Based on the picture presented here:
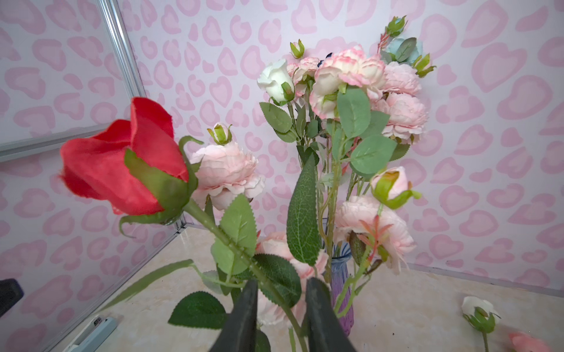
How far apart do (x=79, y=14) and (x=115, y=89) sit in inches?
6.65

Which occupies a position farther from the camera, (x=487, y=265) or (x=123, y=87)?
(x=123, y=87)

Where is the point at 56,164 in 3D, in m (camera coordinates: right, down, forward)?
(-0.554, -0.031, 0.487)

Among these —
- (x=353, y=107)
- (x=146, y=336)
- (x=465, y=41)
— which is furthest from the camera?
(x=146, y=336)

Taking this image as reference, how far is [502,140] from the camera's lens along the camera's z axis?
0.40 metres

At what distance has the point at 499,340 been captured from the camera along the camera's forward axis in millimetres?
379

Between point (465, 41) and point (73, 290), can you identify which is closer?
point (465, 41)

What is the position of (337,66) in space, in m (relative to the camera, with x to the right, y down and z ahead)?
(0.053, -0.097, 0.183)

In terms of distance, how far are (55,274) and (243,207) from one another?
2.253 feet

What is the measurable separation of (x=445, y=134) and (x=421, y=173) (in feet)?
0.30

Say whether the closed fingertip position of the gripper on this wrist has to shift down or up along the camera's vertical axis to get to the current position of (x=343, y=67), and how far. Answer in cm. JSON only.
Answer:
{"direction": "up", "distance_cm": 14.5}

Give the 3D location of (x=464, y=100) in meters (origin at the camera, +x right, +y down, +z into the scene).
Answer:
(0.373, -0.145, 0.398)

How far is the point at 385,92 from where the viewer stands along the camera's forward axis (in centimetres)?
29.3

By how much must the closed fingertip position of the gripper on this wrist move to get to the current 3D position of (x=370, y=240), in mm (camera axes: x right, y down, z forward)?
(74, -3, 65)

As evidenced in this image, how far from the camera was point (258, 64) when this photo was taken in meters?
0.51

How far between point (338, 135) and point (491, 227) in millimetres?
525

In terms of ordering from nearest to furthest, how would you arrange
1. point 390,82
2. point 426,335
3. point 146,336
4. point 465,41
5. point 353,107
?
1. point 353,107
2. point 390,82
3. point 465,41
4. point 426,335
5. point 146,336

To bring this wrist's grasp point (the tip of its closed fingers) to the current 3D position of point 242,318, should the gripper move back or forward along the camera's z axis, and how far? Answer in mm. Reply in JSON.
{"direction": "back", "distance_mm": 26}

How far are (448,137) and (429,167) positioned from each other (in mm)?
70

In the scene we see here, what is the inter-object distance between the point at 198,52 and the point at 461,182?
0.73 m

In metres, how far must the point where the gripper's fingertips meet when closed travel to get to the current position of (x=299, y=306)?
0.07

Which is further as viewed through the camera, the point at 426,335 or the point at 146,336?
the point at 146,336

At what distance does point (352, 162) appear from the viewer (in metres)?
0.18

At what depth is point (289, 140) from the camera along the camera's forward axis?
320 mm

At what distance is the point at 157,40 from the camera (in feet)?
1.85

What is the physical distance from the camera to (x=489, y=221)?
1.508 ft

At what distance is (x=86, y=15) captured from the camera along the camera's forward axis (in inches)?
20.42
